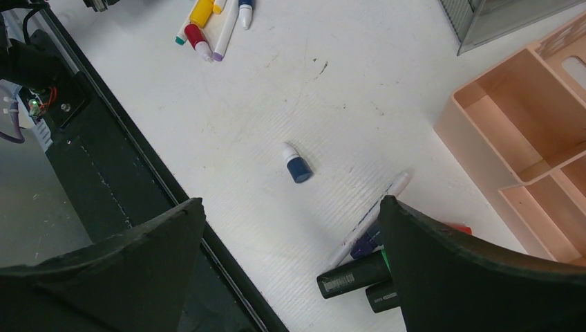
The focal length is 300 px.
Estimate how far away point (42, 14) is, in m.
0.52
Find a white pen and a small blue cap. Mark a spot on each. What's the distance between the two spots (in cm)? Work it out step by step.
White pen: pixel (401, 180), depth ≈ 30.6 cm
Small blue cap: pixel (298, 167), depth ≈ 32.4 cm
Offset in the image plane ≈ 10.7 cm
Depth offset = 32.4 - 30.6 = 1.8 cm
Total distance = √(offset in the image plane² + depth offset²) = √(10.7² + 1.8²) = 10.9 cm
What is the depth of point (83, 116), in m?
0.46
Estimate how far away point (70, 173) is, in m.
0.45
